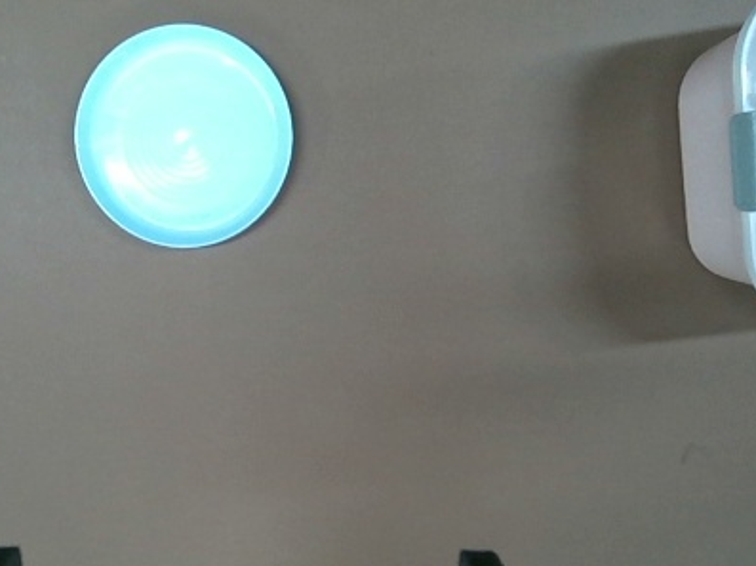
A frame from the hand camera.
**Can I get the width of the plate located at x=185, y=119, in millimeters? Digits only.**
186

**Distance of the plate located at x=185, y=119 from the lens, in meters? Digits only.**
0.634

